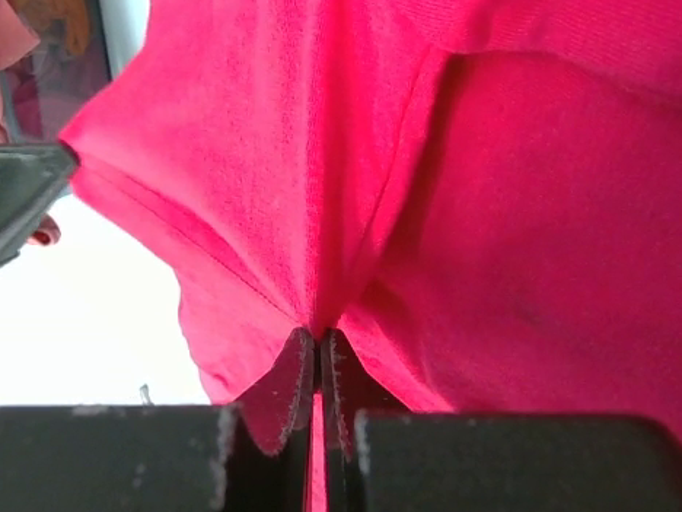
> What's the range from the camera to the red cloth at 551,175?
14.0 centimeters.
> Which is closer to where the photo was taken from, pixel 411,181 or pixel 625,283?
Pixel 625,283.
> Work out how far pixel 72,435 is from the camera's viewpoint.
3.9 centimeters.
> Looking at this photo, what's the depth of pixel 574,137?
13.4 centimeters.
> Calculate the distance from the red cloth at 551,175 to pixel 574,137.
1.0 centimeters.
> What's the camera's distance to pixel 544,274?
14.8 centimeters.
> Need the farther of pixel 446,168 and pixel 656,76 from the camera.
Pixel 446,168.
